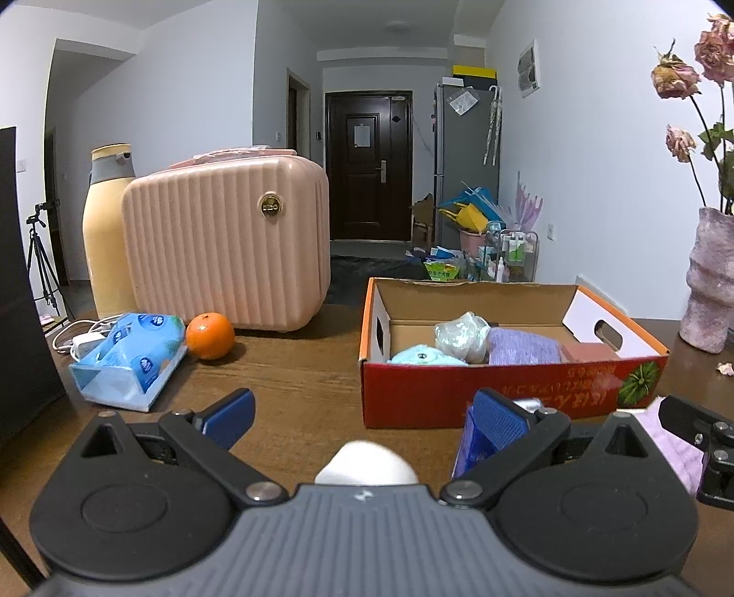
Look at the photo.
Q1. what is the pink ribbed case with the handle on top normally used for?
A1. it's used for carrying clothes and other belongings when travelling.

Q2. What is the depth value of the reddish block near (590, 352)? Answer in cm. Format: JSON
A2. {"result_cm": 33.9}

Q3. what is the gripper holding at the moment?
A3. nothing

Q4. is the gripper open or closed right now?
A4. it's open

